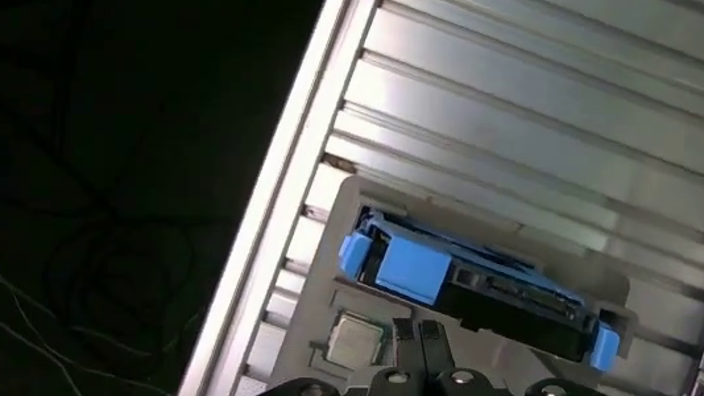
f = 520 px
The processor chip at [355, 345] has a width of 35 millimeters.
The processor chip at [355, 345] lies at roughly 347 millimeters from the camera.
